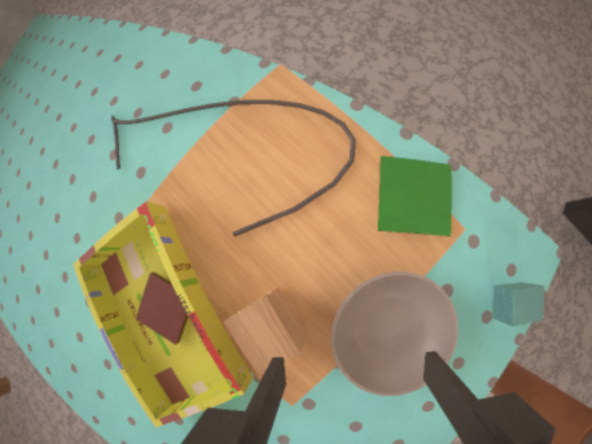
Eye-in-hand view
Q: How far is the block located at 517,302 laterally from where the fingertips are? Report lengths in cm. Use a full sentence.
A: Measured sideways from the fingers, the position of the block located at 517,302 is 15.5 centimeters right.
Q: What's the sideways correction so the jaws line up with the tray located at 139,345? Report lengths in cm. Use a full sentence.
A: Measured sideways from the fingers, the position of the tray located at 139,345 is 22.0 centimeters left.
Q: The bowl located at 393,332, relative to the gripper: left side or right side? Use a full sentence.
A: The lateral correction needed for the bowl located at 393,332 is to the right.
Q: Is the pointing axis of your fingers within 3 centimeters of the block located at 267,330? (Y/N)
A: N
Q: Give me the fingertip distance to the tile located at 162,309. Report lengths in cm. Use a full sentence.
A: The gap between the jaw tips and the tile located at 162,309 is about 20.1 centimeters.
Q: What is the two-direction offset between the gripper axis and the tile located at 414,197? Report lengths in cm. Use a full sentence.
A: For the TCP to aim directly at the tile located at 414,197, the required in-plane correction is 6.1 centimeters right and 10.9 centimeters up.
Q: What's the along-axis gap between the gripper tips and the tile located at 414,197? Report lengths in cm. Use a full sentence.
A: Only counting the approach direction, the tile located at 414,197 is forward of the fingertip plane by 11.2 centimeters.
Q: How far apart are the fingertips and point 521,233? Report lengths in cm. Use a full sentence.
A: The Euclidean distance from the gripper fingertips to point 521,233 is 23.5 centimeters.
